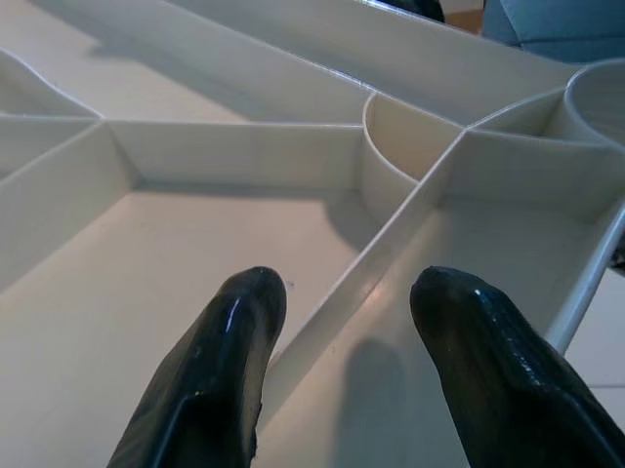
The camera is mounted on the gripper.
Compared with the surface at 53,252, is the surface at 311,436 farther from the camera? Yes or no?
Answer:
no
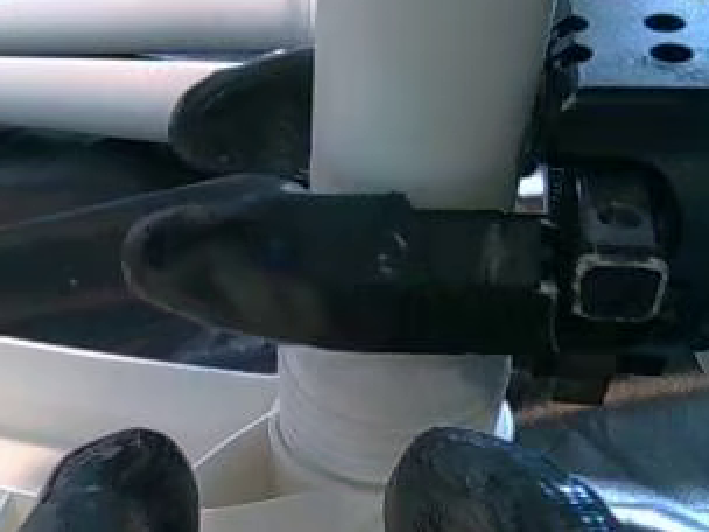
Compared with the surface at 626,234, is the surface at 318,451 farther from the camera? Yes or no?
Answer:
yes
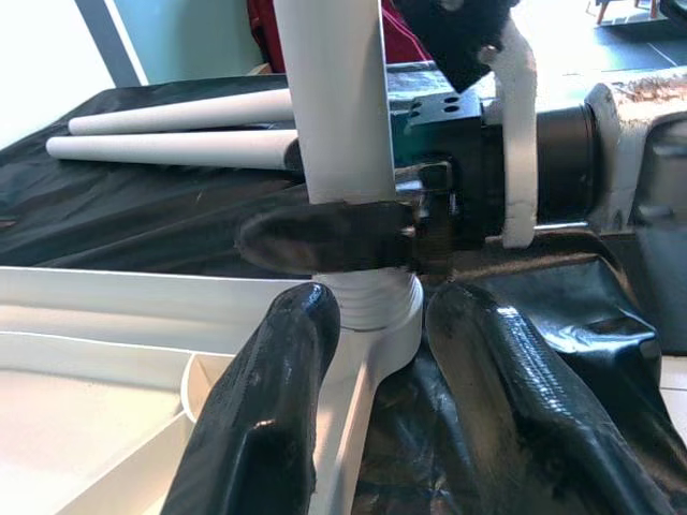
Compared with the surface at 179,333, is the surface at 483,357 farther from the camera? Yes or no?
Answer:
no
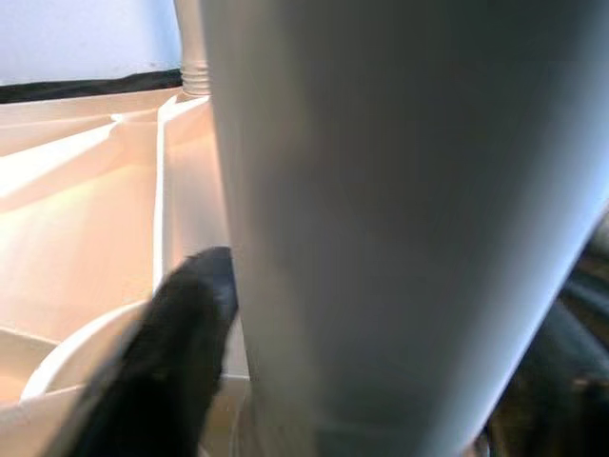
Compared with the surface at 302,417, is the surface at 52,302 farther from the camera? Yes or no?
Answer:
yes
